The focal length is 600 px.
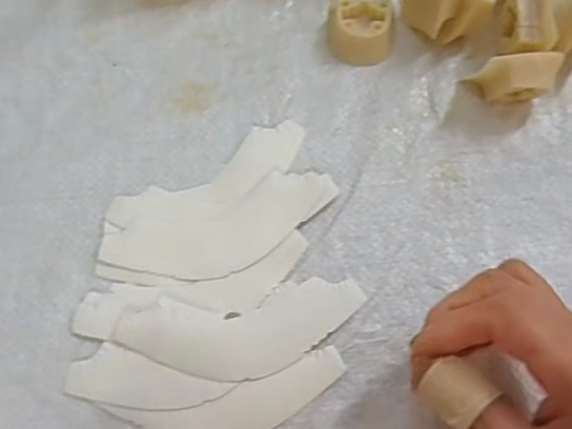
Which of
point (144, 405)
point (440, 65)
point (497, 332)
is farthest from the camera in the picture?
point (440, 65)

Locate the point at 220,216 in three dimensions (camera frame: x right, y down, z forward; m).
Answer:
(-0.034, 0.001, 0.313)

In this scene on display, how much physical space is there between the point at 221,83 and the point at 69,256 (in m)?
0.126

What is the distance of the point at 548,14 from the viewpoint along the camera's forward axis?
12.07 inches

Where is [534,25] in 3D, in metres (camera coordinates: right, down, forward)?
(0.128, -0.097, 0.310)

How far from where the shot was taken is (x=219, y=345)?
28.8 cm

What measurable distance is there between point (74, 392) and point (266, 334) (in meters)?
0.094

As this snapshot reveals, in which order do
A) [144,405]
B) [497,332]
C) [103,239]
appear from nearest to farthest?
[497,332], [144,405], [103,239]

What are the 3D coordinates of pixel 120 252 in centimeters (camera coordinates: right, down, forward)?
(-8.5, 2.0, 31.0)

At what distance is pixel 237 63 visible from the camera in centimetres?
35.0

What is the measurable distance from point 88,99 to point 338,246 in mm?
166

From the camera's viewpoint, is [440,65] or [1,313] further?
[440,65]

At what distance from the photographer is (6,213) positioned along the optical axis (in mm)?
319

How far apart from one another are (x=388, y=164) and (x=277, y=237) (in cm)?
7.3

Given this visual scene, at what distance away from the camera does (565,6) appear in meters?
0.303

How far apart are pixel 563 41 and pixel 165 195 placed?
0.728 ft

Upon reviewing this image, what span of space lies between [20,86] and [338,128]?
18.4 cm

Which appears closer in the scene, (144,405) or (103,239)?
(144,405)

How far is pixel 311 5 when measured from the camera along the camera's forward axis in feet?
1.200

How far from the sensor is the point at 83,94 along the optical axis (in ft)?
1.136

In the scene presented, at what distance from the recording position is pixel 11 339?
0.295 metres

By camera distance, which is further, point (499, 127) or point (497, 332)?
point (499, 127)

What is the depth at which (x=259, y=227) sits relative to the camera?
31.1 centimetres
